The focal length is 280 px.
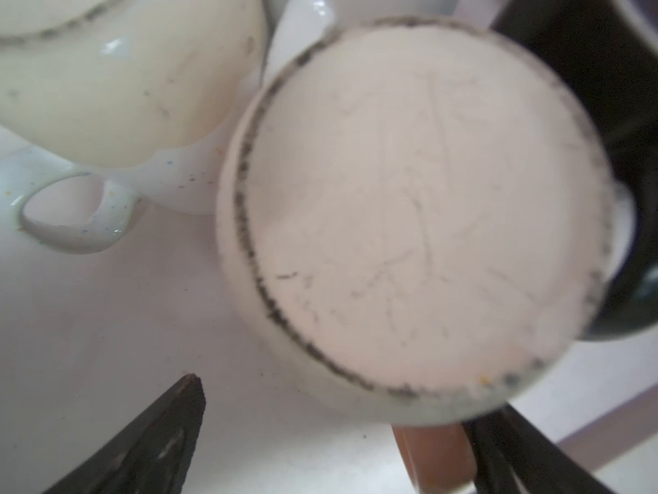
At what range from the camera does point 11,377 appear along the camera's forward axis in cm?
13.4

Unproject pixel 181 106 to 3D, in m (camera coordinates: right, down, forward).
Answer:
(-0.038, -0.034, 0.070)

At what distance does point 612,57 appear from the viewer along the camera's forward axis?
55 mm

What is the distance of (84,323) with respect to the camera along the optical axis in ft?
0.449

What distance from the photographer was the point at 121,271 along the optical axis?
14.0 centimetres

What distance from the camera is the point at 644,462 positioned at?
0.448 ft

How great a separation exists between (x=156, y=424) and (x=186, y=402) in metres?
0.012

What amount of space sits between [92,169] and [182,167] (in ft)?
0.081

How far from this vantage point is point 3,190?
0.284 ft

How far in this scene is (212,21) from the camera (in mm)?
66

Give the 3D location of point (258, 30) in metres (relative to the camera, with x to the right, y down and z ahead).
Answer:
(-0.021, -0.061, 0.080)

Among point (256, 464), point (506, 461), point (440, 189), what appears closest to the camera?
point (440, 189)

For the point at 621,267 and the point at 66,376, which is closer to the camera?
the point at 621,267

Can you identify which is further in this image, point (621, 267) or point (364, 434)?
point (364, 434)

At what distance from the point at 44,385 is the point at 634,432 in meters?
0.279

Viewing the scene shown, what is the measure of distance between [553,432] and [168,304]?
19.4 centimetres

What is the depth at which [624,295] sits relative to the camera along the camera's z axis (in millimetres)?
66

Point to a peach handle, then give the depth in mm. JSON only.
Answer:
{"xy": [430, 457], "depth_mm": 79}
